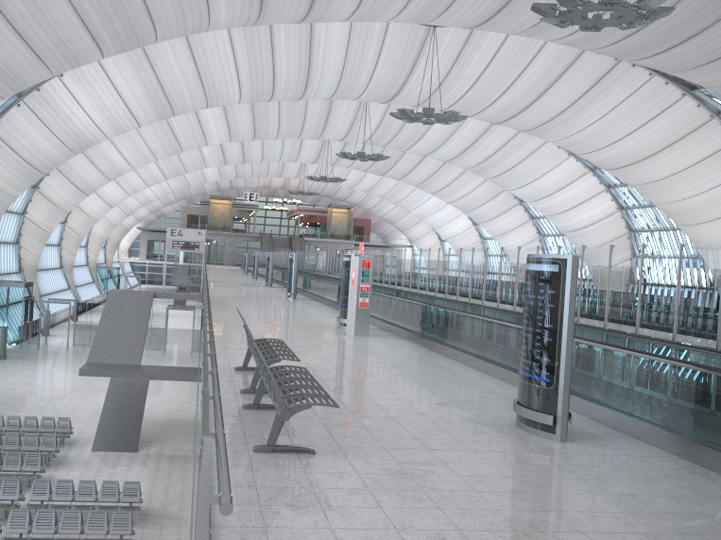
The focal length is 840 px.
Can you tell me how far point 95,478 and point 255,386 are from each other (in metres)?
15.7

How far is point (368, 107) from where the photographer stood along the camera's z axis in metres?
63.9

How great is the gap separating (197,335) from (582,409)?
44.8 metres

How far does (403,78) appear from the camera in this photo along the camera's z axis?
159 ft

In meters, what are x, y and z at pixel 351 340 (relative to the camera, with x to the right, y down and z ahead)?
(-0.21, 1.51, 17.94)

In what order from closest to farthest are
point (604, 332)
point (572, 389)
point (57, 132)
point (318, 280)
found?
1. point (572, 389)
2. point (604, 332)
3. point (318, 280)
4. point (57, 132)

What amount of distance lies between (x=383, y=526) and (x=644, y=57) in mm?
35263

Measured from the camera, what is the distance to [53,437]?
25091mm

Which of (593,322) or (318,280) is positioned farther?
(318,280)

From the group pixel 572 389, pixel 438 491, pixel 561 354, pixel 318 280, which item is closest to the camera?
pixel 438 491

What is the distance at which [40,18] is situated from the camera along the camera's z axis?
1070 inches

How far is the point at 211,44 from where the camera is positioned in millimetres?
43276

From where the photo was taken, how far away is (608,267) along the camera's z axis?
13.3m

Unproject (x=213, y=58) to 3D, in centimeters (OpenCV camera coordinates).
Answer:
(-783, -1127, 4423)

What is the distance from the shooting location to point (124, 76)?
43.5 meters

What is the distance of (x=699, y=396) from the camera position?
26.6ft

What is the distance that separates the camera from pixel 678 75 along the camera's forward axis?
127 ft

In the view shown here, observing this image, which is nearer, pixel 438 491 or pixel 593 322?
pixel 438 491

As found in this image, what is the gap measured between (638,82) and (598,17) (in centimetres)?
2366

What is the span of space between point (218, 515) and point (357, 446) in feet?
8.15

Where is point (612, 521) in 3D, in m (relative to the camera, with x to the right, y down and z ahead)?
(1.73, 1.73, 5.83)

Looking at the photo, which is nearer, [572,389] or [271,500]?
[271,500]

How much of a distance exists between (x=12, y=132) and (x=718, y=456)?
42.6 m
